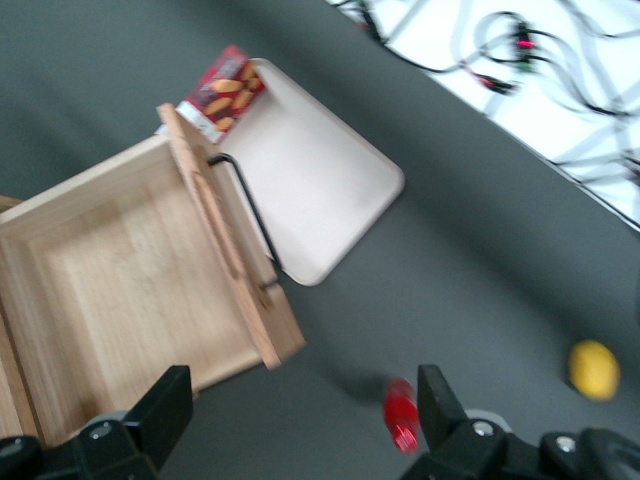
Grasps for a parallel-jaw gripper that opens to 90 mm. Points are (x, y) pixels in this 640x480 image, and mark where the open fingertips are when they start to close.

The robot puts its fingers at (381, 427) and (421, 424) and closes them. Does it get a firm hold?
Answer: Yes

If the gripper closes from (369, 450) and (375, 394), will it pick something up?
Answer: No

